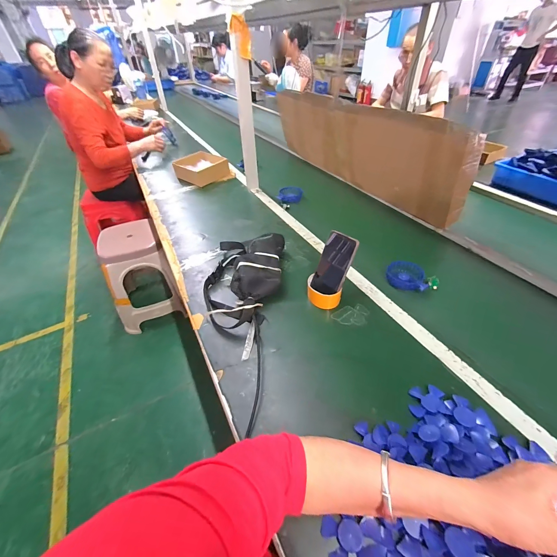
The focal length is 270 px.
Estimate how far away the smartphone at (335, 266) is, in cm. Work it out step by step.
Edge pixels: (345, 235), (322, 293)
True size across the line of sight ~ 14.8 cm
Apparent size = sqrt((345 - 322)**2 + (293 - 235)**2) = 62 px
Distance = focal length * true size / apparent size = 270 * 14.8 / 62 = 64.5 cm
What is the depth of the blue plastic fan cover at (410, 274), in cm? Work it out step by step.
Edge pixels: (385, 276), (425, 276)
True size across the line of sight ~ 10.4 cm
Apparent size = 425 - 385 = 40 px
Distance = focal length * true size / apparent size = 270 * 10.4 / 40 = 70.2 cm
